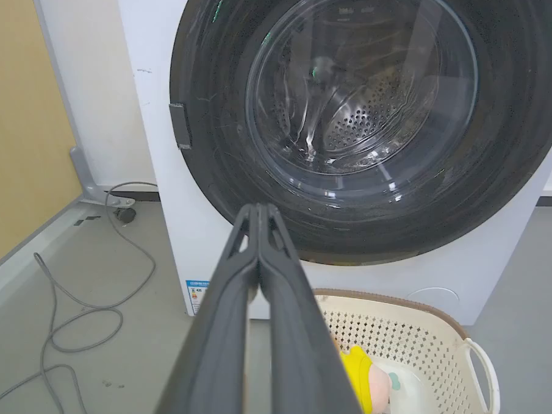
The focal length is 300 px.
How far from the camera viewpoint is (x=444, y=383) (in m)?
0.505

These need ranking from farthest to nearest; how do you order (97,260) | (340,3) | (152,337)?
1. (97,260)
2. (152,337)
3. (340,3)

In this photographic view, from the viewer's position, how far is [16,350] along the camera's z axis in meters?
0.630

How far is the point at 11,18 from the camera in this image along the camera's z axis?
708mm

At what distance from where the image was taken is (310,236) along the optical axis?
47.7 centimetres

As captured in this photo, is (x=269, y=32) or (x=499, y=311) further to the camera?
(x=499, y=311)

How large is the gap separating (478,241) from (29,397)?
0.876m

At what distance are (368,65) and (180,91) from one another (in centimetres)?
26.2

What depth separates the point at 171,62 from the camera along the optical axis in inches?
14.10

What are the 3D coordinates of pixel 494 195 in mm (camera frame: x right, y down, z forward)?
(303, -16, 414)

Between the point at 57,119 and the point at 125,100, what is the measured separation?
0.737ft

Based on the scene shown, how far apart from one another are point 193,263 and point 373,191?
35.4cm

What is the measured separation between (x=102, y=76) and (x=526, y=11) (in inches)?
40.51

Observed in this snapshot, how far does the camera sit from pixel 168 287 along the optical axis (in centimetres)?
78.0

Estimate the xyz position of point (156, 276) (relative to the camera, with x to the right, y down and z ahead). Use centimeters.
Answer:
(-32.9, 19.2, 81.5)

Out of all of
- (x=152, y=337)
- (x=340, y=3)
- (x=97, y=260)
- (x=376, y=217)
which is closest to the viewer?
(x=340, y=3)

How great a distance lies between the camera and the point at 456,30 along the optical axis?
35.7cm

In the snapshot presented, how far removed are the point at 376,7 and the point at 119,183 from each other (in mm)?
1052

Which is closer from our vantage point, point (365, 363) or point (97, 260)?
point (365, 363)

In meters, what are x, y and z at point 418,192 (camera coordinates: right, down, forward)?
(0.215, -0.021, 0.454)

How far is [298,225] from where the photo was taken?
1.556 ft

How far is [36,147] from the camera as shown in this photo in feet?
2.752
